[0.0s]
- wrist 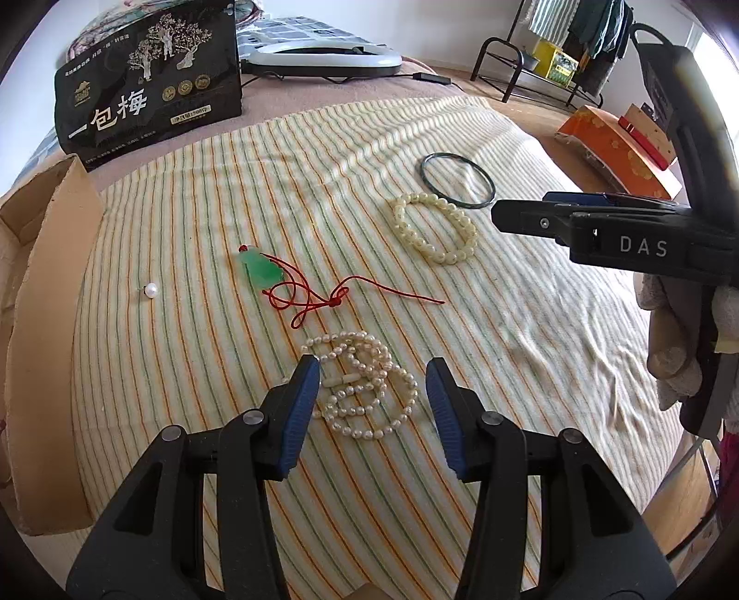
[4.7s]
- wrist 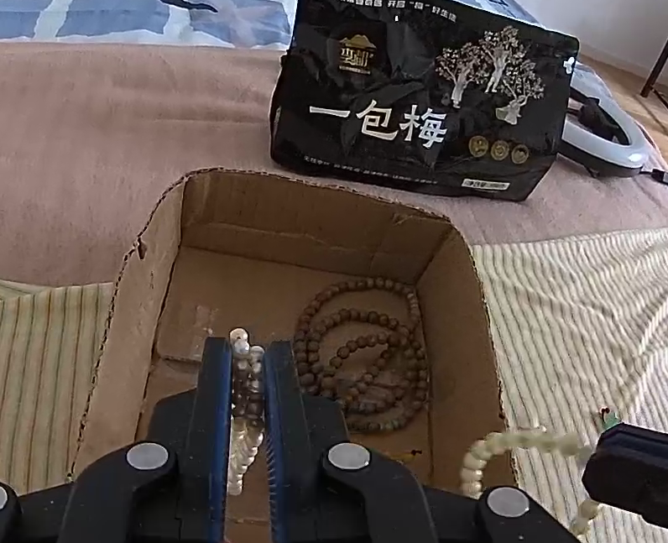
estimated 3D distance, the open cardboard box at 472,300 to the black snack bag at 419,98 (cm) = 17.5
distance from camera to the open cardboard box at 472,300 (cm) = 27.0
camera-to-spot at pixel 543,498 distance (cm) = 26.9
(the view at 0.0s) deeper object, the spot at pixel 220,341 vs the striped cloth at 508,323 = striped cloth at 508,323
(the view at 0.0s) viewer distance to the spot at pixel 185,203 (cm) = 17.0
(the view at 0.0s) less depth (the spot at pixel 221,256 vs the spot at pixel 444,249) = spot at pixel 221,256
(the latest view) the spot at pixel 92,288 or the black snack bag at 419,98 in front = spot at pixel 92,288
